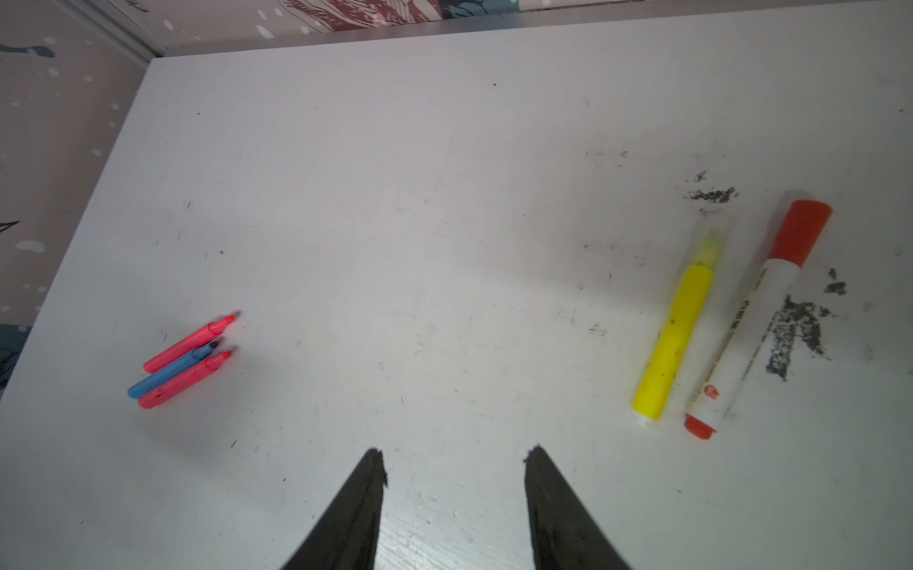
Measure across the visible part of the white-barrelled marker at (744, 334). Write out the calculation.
Actual span ≈ 14.7 cm
Edges: (693, 434), (815, 200)
Apparent span = √((815 − 693)² + (434 − 200)²) = 264 px
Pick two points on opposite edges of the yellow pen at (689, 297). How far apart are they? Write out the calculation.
Actual span ≈ 12.4 cm
Edges: (644, 415), (716, 230)
Apparent span = √((716 − 644)² + (415 − 230)²) = 199 px
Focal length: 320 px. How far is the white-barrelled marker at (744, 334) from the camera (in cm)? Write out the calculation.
Distance from the camera = focal length × actual span ÷ apparent span = 320 × 14.7 ÷ 264 = 17.8 cm
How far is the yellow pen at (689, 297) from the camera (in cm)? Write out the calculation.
Distance from the camera = focal length × actual span ÷ apparent span = 320 × 12.4 ÷ 199 = 19.9 cm
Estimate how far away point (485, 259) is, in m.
0.258
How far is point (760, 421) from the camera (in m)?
0.184
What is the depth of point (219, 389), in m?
0.318
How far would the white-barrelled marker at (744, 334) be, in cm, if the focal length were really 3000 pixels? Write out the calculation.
Distance from the camera = focal length × actual span ÷ apparent span = 3000 × 14.7 ÷ 264 = 167.0 cm
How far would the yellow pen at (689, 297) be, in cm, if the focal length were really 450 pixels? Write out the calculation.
Distance from the camera = focal length × actual span ÷ apparent span = 450 × 12.4 ÷ 199 = 28.0 cm
